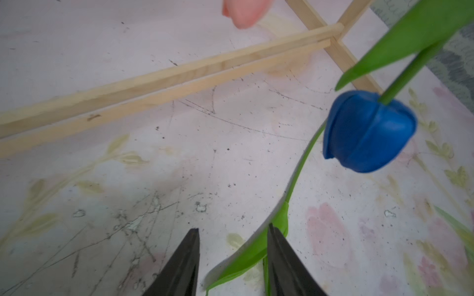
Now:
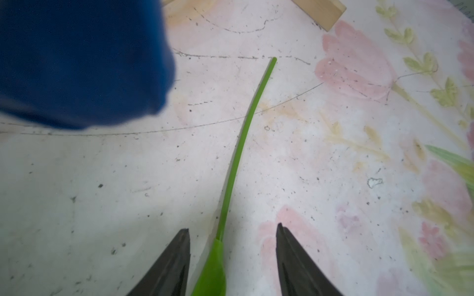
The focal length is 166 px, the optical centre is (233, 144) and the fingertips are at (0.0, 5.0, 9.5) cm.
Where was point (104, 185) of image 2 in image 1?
[229, 149]
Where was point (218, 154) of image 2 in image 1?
[291, 156]
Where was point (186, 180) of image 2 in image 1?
[271, 164]
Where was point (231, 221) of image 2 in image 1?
[292, 197]
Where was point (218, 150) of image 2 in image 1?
[291, 154]
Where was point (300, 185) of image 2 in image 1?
[338, 194]
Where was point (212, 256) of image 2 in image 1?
[281, 210]
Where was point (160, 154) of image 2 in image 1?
[260, 144]
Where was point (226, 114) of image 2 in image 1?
[299, 135]
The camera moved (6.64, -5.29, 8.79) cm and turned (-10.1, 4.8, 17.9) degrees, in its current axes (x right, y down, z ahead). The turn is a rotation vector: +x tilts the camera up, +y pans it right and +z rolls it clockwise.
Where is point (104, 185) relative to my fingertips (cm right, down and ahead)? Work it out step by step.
In image 1: (229, 149)
Lens distortion: small
With the camera's turn undone = (229, 149) rotated by (10.1, -4.8, -17.9) degrees = (212, 123)
Disparity in x = 212 - 104 = 108 px
Pixels from centre = 212 - 233 = -21 px
Depth = (focal length × move right - pixels from centre × move ahead) / disparity = (166 × 6.64 - (-21) × 8.79) / 108 = (1102.24 - (-184.59)) / 108 = 1286.83 / 108 = 11.9 cm
Right of the camera = (x - centre x) × depth / focal length = (104 - 233) × 11.9 / 166 = -9.2 cm
Down from the camera = (y - centre y) × depth / focal length = (185 - 144) × 11.9 / 166 = 2.9 cm
From the fingertips = (right, down, depth) - fingertips = (-9.2, 2.9, 11.9) - (0.0, 5.0, 9.5) = (-9.2, -2.1, 2.4) cm
Between the fingers? no
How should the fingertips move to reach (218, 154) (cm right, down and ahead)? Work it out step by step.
In image 1: (291, 156)
Lens distortion: small
With the camera's turn undone = (291, 156) rotated by (10.1, -4.8, -17.9) degrees = (273, 111)
Disparity in x = 273 - 218 = 55 px
Pixels from centre = 273 - 233 = 40 px
Depth = (focal length × move right - pixels from centre × move ahead) / disparity = (166 × 6.64 - 40 × 8.79) / 55 = (1102.24 - 351.6) / 55 = 750.64 / 55 = 13.6 cm
Right of the camera = (x - centre x) × depth / focal length = (218 - 233) × 13.6 / 166 = -1.2 cm
Down from the camera = (y - centre y) × depth / focal length = (154 - 144) × 13.6 / 166 = 0.8 cm
From the fingertips = (right, down, depth) - fingertips = (-1.2, 0.8, 13.6) - (0.0, 5.0, 9.5) = (-1.2, -4.2, 4.1) cm
Between the fingers? no
